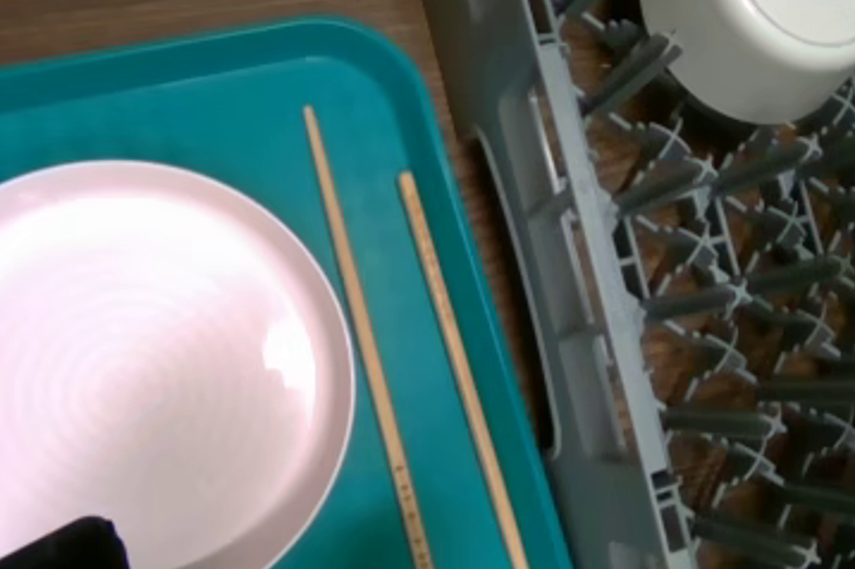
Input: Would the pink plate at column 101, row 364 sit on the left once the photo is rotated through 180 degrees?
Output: No
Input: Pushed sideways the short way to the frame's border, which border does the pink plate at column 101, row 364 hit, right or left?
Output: Left
